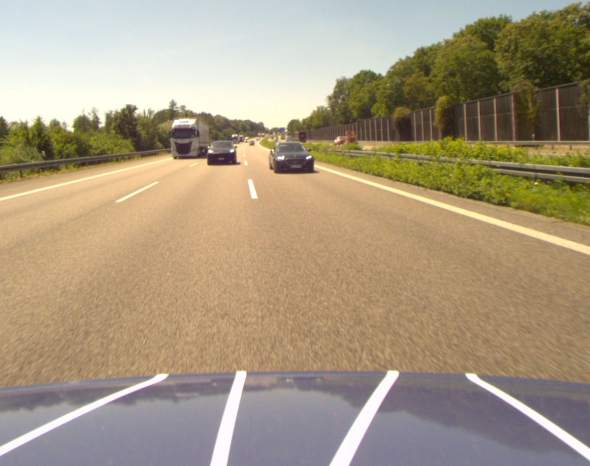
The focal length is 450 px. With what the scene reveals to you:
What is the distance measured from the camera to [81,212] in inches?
414

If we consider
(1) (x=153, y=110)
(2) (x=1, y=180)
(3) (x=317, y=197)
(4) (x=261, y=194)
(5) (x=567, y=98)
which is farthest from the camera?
(1) (x=153, y=110)

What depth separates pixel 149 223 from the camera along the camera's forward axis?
920cm

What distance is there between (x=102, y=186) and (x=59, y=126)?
2167cm

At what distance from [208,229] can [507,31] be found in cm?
7898

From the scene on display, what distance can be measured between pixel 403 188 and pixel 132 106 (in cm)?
4923

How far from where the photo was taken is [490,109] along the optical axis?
161 feet

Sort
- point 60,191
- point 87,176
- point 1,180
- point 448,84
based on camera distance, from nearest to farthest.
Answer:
point 60,191 < point 1,180 < point 87,176 < point 448,84

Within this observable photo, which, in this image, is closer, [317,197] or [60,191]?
[317,197]

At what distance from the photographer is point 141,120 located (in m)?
60.4

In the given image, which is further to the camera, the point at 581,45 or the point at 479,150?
the point at 581,45

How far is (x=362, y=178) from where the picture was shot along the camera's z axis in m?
18.3

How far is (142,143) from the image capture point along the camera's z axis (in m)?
56.2

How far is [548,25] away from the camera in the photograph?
60077 millimetres

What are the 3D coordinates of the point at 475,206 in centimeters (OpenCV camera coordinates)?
(414, -71, 1116)

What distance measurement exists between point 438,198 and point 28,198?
486 inches

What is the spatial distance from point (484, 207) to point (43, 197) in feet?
41.6

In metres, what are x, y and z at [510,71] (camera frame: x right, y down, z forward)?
(31.39, -24.01, 66.98)

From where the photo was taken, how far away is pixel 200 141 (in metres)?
45.0

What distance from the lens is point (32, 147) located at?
91.7 ft

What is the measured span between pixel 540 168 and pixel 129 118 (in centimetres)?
5302

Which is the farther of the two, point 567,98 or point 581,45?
point 581,45

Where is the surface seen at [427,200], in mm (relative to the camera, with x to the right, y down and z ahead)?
(3305, -924, 12057)
